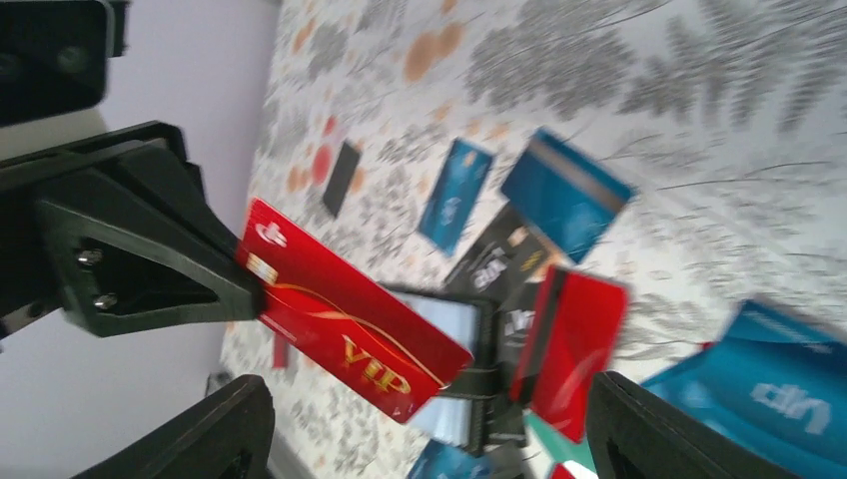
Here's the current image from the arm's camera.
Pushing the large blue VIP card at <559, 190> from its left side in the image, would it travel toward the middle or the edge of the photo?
The edge
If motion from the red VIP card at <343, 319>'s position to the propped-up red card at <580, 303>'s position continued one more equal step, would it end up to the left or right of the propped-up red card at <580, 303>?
Right
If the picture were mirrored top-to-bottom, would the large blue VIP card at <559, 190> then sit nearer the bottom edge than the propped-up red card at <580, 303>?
Yes
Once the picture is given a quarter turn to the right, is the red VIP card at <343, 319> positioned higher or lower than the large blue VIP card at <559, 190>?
Higher
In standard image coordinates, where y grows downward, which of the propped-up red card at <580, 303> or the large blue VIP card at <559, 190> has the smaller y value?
The large blue VIP card
